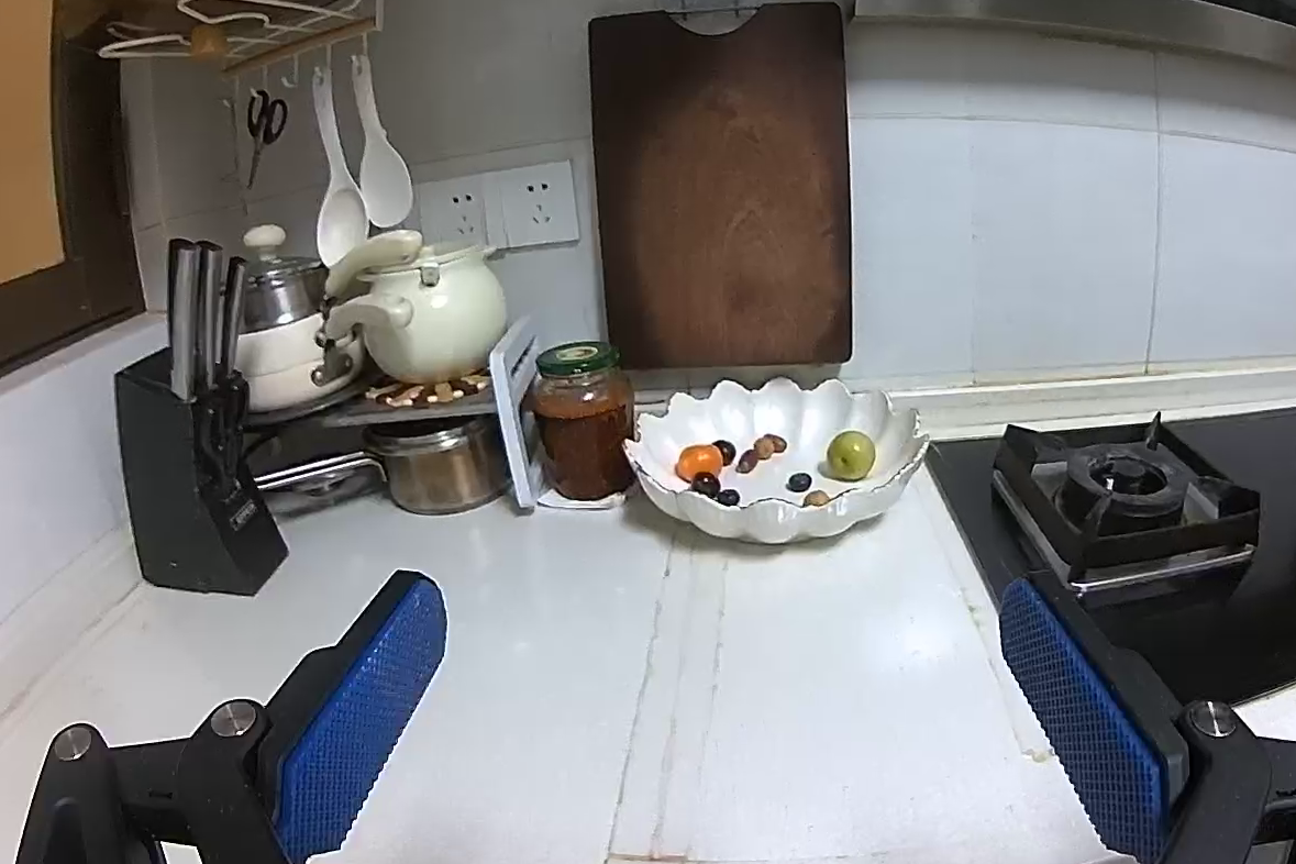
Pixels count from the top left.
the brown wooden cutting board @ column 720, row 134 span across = 267 mm
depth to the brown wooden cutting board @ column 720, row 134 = 668 mm
